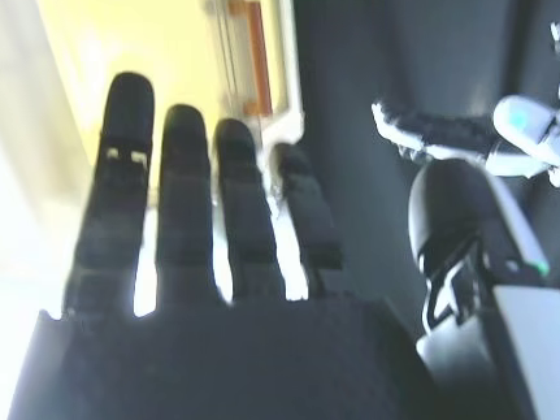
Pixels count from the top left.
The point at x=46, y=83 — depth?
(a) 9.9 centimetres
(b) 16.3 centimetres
b
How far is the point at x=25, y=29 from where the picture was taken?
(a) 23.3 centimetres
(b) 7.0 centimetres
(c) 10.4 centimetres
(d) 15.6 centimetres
d
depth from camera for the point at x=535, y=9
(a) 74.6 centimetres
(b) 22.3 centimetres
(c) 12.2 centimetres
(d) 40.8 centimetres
a
